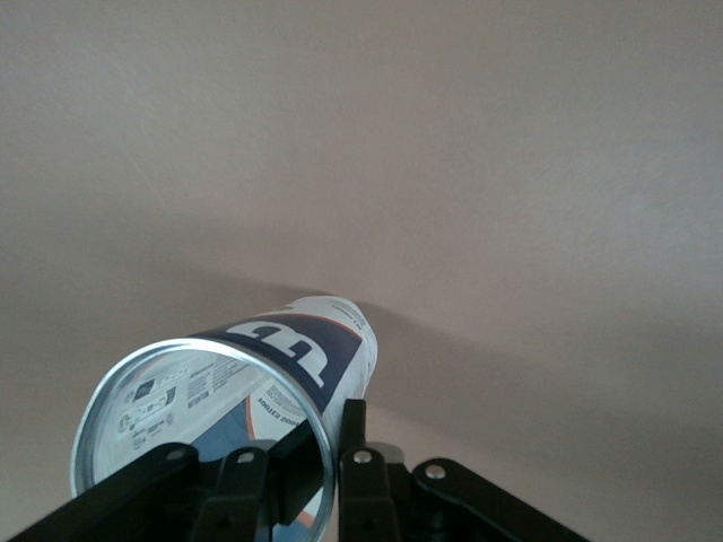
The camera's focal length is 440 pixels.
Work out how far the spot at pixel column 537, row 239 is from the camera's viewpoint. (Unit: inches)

12.2 inches or so.

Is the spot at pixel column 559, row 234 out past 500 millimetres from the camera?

no

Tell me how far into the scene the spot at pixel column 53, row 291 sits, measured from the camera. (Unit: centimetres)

Estimated at 34.6 centimetres.

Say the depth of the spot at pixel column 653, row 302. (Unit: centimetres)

I'd say 30.9 centimetres.

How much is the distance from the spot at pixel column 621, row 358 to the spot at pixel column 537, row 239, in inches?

Straight line: 4.2 inches.

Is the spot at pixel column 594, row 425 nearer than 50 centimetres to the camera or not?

yes

